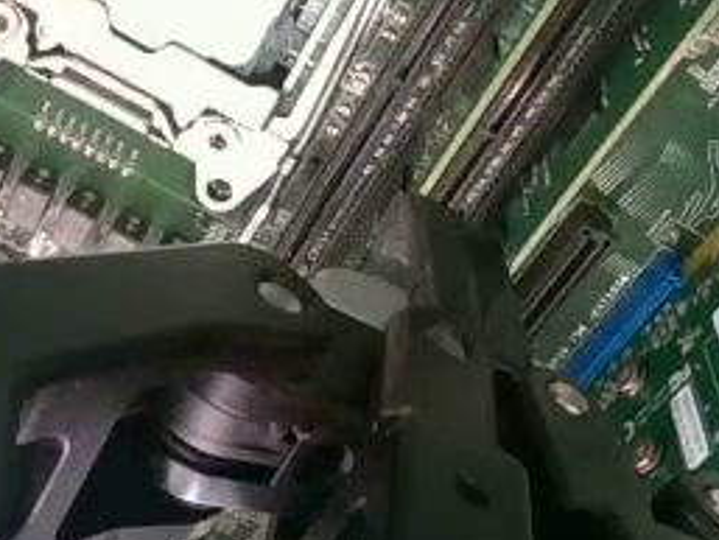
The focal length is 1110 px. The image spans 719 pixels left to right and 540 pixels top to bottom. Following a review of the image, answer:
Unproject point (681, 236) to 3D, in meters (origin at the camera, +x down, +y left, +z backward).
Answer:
(-0.007, -0.065, -0.225)

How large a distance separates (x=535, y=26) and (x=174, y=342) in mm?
122

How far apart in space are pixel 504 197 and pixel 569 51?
0.032m

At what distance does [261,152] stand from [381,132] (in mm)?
24

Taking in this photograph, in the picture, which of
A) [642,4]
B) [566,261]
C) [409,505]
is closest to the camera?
[409,505]

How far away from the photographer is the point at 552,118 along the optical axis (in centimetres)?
21.2

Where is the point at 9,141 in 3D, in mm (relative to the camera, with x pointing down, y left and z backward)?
(-26, 71, -228)

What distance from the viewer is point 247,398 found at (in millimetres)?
111

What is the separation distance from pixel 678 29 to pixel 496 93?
3.6 cm

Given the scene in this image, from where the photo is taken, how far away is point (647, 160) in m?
0.217

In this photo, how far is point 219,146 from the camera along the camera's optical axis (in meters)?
0.219

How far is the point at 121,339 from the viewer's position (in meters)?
0.099

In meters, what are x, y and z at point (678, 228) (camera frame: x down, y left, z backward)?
(-0.008, -0.064, -0.224)

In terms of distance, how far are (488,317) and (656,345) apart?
0.271 ft

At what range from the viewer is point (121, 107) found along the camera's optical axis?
217mm

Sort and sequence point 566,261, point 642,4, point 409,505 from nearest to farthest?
1. point 409,505
2. point 642,4
3. point 566,261

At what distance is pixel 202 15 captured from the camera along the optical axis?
0.203 metres

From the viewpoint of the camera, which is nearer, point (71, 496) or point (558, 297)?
point (71, 496)

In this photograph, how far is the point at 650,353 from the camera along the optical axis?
215 mm

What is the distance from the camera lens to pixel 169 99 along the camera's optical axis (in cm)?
21.3

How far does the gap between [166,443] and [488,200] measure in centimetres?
12.5

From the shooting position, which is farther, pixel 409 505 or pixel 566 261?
pixel 566 261

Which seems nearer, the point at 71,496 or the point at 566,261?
the point at 71,496
